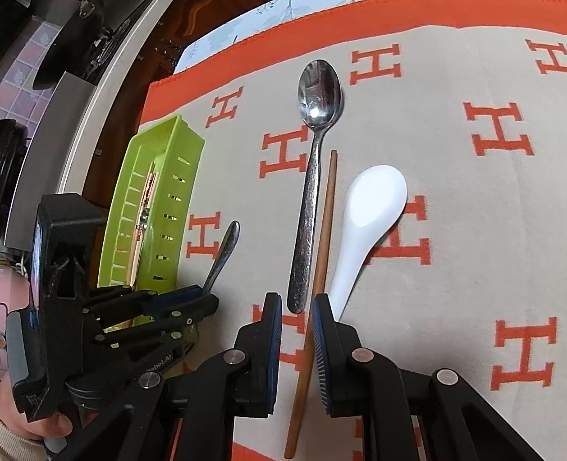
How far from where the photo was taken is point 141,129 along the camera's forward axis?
0.39m

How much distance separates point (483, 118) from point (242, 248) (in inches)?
8.47

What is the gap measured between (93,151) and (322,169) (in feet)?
1.38

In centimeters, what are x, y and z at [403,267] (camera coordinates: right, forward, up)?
(7.4, 15.9, -2.3)

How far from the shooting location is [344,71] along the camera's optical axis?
21.6 centimetres

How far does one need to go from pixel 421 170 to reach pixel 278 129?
0.13m

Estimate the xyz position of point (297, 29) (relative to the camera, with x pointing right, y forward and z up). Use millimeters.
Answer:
(13, 265, 239)

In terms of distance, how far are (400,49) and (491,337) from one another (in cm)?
23.6

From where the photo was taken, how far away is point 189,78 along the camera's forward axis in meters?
0.36

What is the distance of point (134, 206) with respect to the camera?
0.33m

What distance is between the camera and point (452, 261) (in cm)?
14.3

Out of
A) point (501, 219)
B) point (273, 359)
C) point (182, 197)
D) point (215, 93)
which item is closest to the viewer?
point (273, 359)

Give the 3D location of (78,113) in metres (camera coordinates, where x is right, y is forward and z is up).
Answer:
(-0.407, 0.398, 0.232)

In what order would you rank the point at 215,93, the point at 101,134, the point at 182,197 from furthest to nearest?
the point at 101,134, the point at 215,93, the point at 182,197

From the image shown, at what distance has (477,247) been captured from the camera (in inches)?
5.36

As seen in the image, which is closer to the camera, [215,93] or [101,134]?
[215,93]

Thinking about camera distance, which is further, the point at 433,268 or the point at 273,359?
the point at 433,268

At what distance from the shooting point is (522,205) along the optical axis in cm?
12.4

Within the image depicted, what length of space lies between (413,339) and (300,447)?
0.389 ft

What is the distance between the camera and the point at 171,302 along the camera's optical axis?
0.20 m

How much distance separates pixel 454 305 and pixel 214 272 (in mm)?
194

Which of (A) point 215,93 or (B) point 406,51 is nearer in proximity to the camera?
(B) point 406,51

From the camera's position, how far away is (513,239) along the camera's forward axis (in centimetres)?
12.4
